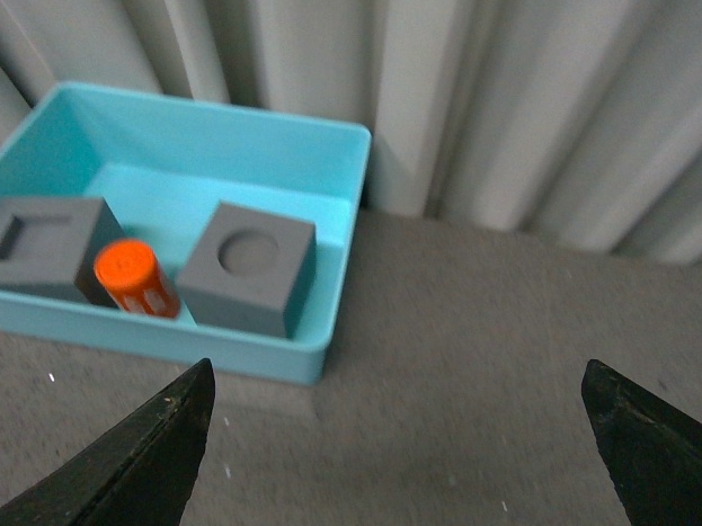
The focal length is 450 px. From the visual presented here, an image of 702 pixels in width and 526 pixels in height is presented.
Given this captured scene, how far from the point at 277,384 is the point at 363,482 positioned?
103mm

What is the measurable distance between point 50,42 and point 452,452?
1.704 ft

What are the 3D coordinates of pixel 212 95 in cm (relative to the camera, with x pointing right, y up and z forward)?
(-13.7, 16.6, 44.3)

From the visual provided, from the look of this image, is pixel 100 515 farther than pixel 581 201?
No

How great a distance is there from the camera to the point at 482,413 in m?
0.372

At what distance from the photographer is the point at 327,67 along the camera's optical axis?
1.352 feet

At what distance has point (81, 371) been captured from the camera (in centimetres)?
36.5

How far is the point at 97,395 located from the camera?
1.166 feet

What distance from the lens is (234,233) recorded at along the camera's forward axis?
0.358 metres

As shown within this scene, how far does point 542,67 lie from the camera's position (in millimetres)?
389

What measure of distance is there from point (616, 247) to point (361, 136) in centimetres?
30.9

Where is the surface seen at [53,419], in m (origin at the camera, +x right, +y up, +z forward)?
(-0.230, -0.121, 0.342)

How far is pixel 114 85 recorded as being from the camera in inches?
17.92

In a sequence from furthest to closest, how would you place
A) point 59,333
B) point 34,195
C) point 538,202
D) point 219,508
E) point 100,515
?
point 538,202
point 34,195
point 59,333
point 219,508
point 100,515

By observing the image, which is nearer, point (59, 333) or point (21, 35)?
point (59, 333)

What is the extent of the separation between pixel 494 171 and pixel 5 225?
443mm

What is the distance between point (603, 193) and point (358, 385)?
13.12 inches

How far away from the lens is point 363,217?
0.481m

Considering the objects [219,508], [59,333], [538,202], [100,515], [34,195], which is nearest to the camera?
[100,515]

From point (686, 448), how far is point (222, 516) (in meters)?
0.323

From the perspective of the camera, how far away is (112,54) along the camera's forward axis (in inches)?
17.02

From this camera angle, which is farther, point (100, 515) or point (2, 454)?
point (2, 454)

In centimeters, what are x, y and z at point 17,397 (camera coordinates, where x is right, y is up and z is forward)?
(-26.3, -10.6, 35.0)
